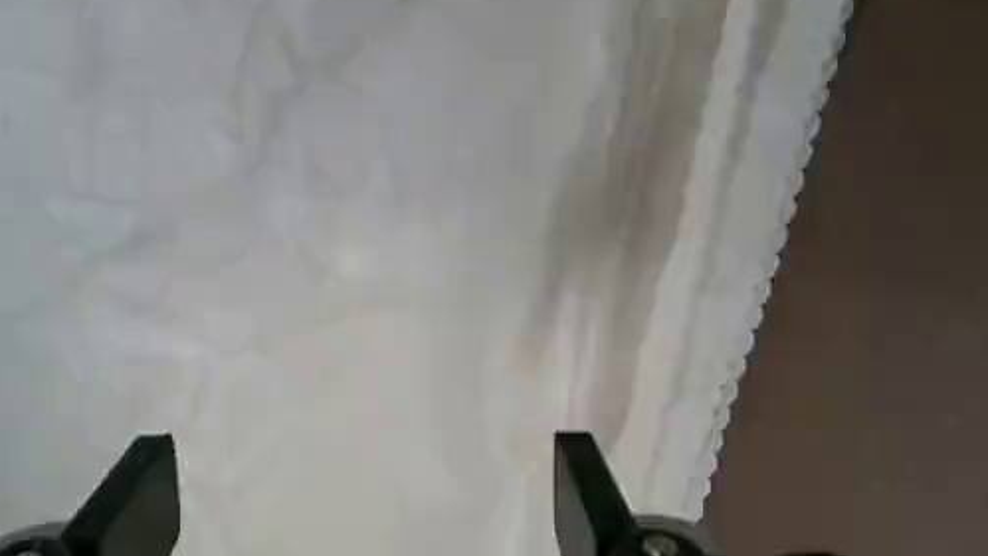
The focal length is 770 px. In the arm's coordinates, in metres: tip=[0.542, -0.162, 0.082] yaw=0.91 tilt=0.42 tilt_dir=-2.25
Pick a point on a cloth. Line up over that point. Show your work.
Cloth: at (337, 72)
Spot straight below the gripper: (490, 340)
Error right in the image ≈ -0.049 m
Error up in the image ≈ 0.079 m
Image right, in the arm's axes = (cos(yaw), sin(yaw)) = (cos(0.91), sin(0.91)) = (0.614, 0.790)
Image up, in the arm's axes = (-sin(yaw), cos(yaw)) = (-0.790, 0.614)
Move = error right * image right + error up * image up = -0.049 * (0.614, 0.790) + 0.079 * (-0.790, 0.614) = (-0.092, 0.010) m
New position = tip + move = (0.542, -0.162) + (-0.092, 0.010) = (0.450, -0.152) m
Length of the move = sqrt((-0.092)^2 + 0.010^2) = 0.093 m
Lined up before the move (within 0.02 m)? 0.093 >= 0.02, so no
